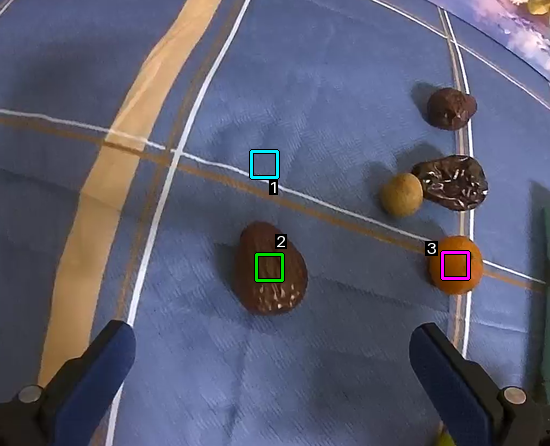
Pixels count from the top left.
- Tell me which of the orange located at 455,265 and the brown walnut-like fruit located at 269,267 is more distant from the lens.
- Looks like the orange.
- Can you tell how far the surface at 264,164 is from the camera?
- The surface at 264,164 sits about 0.188m away.
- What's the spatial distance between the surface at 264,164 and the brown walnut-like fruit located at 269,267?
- I get 0.067m.
